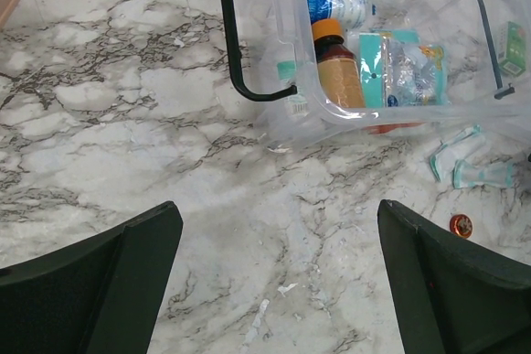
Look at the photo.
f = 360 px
<question>Fingertips to the medicine kit located at (437,16), what's the distance? Answer in a sentence.</question>
<answer>It measures 0.378 metres.</answer>
